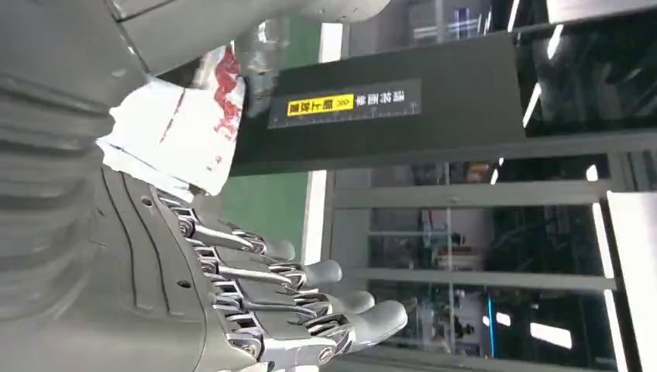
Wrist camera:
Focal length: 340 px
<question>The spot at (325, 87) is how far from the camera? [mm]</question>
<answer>It's roughly 460 mm from the lens.</answer>
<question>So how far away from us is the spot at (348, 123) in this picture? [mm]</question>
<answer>I'd say 432 mm.</answer>
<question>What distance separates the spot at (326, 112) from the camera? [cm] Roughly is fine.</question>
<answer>Depth: 45 cm.</answer>
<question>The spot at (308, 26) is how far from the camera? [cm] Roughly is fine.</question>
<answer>Estimated at 95 cm.</answer>
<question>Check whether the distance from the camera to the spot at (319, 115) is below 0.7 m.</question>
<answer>yes</answer>
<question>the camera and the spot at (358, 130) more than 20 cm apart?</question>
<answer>yes</answer>
